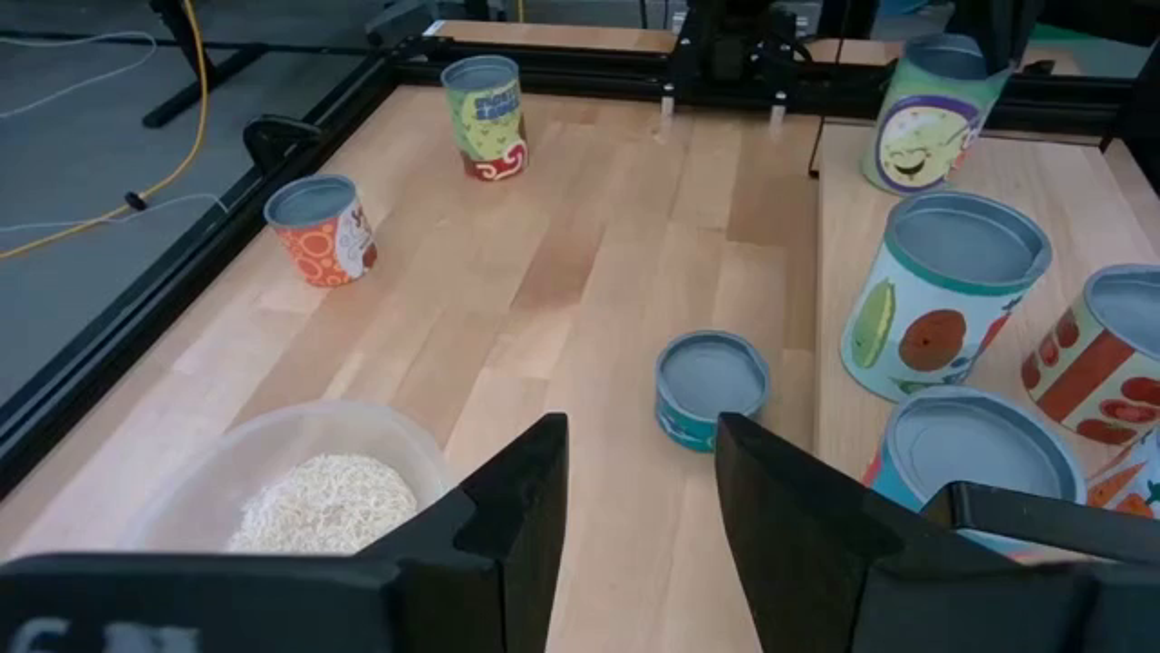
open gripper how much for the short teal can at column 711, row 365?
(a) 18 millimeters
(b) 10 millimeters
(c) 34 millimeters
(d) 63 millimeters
d

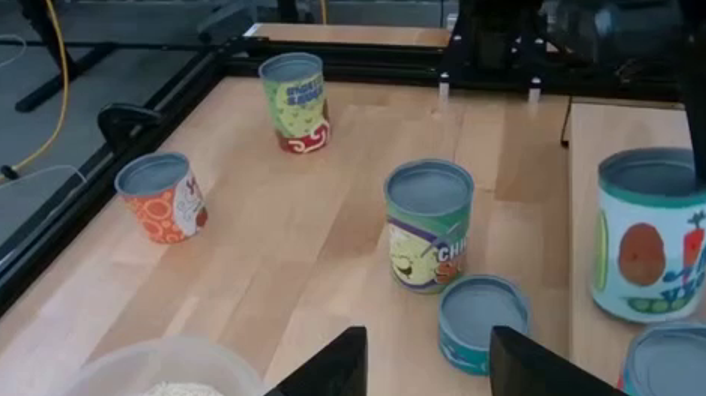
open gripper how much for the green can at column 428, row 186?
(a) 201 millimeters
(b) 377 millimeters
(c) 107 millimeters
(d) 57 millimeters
d

